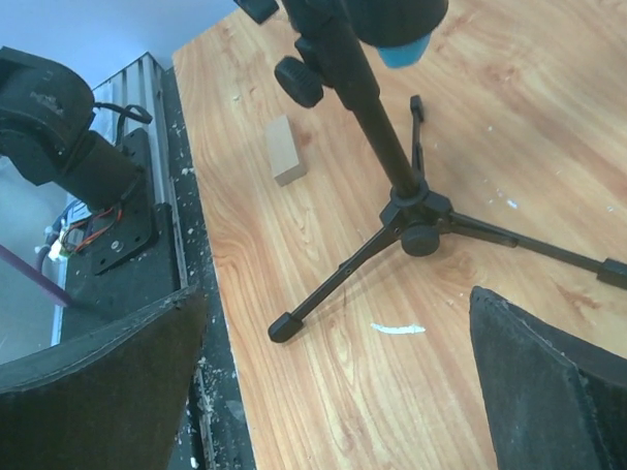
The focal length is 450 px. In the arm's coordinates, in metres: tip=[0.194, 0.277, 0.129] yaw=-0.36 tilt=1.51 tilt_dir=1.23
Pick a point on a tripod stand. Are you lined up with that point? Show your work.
Tripod stand: pixel (420, 217)
Where the gripper would land if lowered straight down: (425, 399)
Offset right in the picture ≈ 0.017 m
Offset up in the picture ≈ 0.092 m
Picture right, in the arm's axes = (cos(yaw), sin(yaw)) = (cos(-0.36), sin(-0.36)) = (0.936, -0.352)
Picture up, in the arm's axes = (-sin(yaw), cos(yaw)) = (0.352, 0.936)
Move = offset right · picture right + offset up · picture up = 0.017 · (0.936, -0.352) + 0.092 · (0.352, 0.936) = (0.048, 0.080) m
Target = tip + move = (0.194, 0.277) + (0.048, 0.080) = (0.242, 0.357) m
Distance to move = √(0.048² + 0.080²) = 0.093 m
Lined up (within 0.02 m)? 0.093 ≥ 0.02, so no
